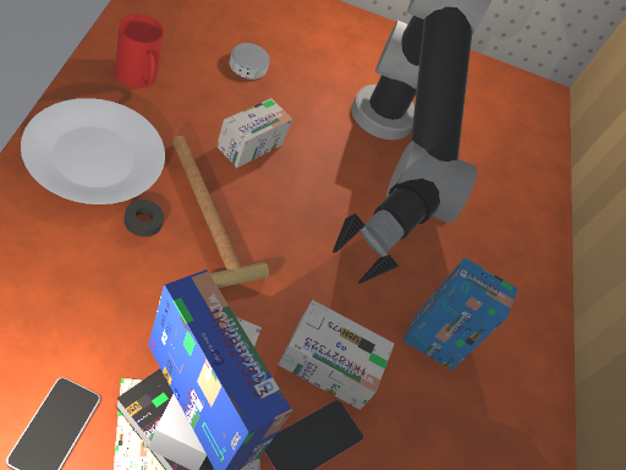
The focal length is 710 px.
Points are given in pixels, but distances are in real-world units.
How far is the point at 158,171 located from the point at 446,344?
0.591 meters

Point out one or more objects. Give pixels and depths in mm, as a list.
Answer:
- can (250, 60): 1522 mm
- mug (137, 55): 1357 mm
- box (336, 355): 1111 mm
- phone (312, 442): 1078 mm

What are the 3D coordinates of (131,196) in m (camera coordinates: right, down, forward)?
(-0.321, -0.068, 1.226)

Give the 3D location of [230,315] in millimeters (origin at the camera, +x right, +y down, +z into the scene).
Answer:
(-100, 96, 845)

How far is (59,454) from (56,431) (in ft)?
0.111

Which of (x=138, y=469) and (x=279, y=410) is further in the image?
(x=138, y=469)

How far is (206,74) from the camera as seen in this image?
1509 millimetres

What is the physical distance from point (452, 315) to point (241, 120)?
1.749 feet

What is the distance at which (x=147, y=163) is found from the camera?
1298mm

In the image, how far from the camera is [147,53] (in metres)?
1.351

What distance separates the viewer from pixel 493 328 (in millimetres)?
1136

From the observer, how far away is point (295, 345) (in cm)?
109.8

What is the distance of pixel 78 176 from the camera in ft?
4.073

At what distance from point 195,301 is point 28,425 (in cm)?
33.9

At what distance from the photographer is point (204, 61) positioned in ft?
5.022

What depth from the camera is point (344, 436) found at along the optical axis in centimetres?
110.1
